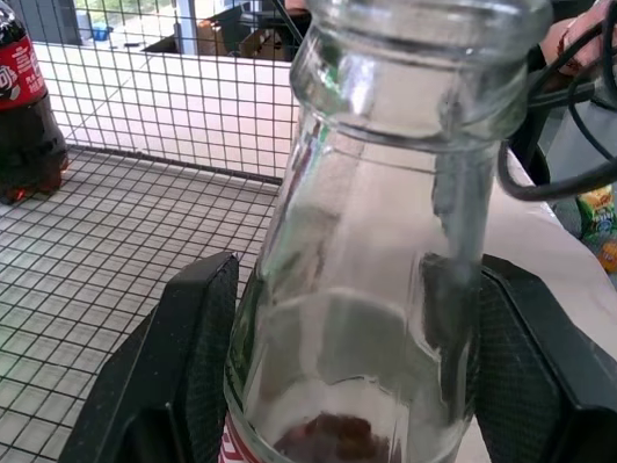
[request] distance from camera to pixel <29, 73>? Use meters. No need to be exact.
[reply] 0.27 metres
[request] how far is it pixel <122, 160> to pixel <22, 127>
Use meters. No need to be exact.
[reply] 0.08 metres
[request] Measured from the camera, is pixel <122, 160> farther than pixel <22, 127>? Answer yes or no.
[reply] yes
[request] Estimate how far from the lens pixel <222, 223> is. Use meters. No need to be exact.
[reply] 0.29 metres
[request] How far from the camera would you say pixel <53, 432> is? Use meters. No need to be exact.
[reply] 0.18 metres
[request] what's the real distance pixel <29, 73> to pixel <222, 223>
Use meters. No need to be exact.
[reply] 0.15 metres
